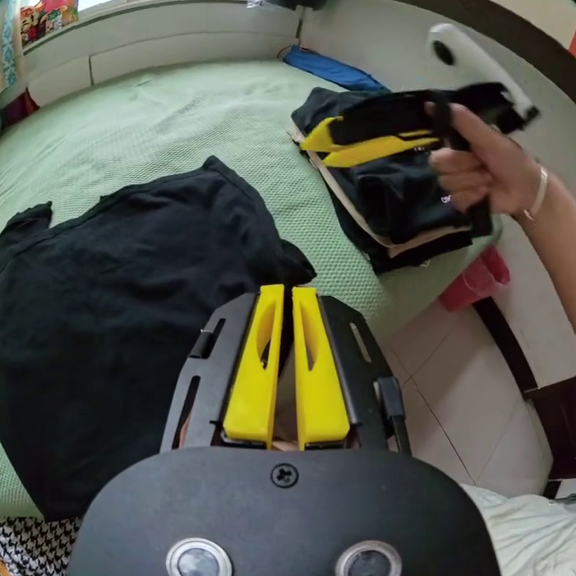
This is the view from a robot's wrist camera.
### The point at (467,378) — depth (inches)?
Somewhere near 43.0 in.

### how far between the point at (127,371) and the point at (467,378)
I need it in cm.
It's about 162.1 cm.

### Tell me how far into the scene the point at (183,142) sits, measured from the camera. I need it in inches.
That's 21.2 in.

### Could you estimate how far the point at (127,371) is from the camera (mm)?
Close to 269 mm.

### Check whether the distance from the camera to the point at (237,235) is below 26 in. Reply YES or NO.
YES

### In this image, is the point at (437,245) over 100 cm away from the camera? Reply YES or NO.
NO

